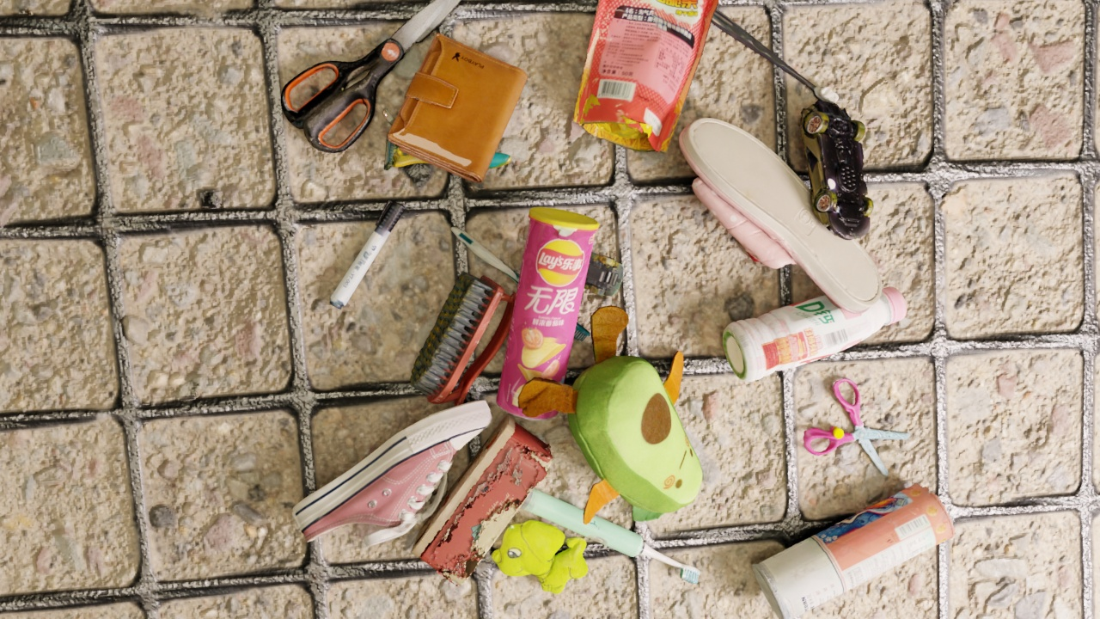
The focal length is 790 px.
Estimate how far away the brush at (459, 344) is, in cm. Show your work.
Edges: (493, 280), (431, 403)
Actual size parallel to the image plane ≈ 14.6 cm
Size in the image = √((493 - 431)² + (403 - 280)²) = 138 px
Depth = focal length × actual size / size in the image = 790 × 14.6 / 138 = 83.6 cm
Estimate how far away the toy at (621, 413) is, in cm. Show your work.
Edges: (599, 307), (598, 511)
Actual size parallel to the image plane ≈ 21.4 cm
Size in the image = √((599 - 598)² + (511 - 307)²) = 204 px
Depth = focal length × actual size / size in the image = 790 × 21.4 / 204 = 82.9 cm
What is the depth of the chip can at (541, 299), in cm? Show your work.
Edges: (559, 208), (521, 416)
Actual size parallel to the image plane ≈ 21.8 cm
Size in the image = √((559 - 521)² + (416 - 208)²) = 211 px
Depth = focal length × actual size / size in the image = 790 × 21.8 / 211 = 81.6 cm
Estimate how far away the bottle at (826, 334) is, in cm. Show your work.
Edges: (726, 357), (906, 302)
Actual size parallel to the image plane ≈ 20.7 cm
Size in the image = √((906 - 726)² + (357 - 302)²) = 188 px
Depth = focal length × actual size / size in the image = 790 × 20.7 / 188 = 87.0 cm
